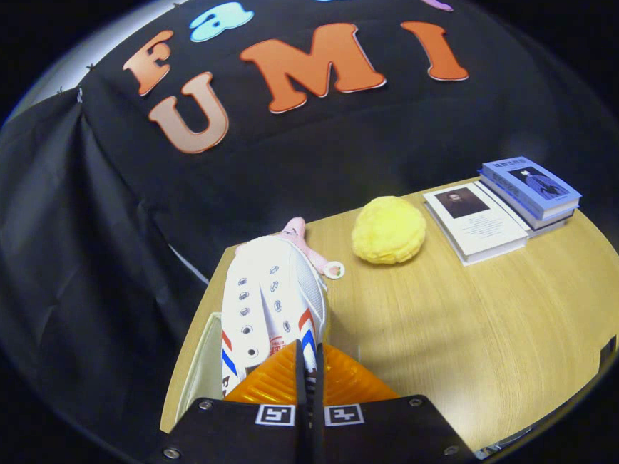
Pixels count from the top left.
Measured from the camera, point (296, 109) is 62 cm away.
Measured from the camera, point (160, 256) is 85 cm away.
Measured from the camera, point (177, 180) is 78 cm away.
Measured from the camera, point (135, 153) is 69 cm away.
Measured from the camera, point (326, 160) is 71 cm away.
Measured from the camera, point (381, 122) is 62 cm away.
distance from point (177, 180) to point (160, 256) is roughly 38 cm
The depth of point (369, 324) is 37 cm.
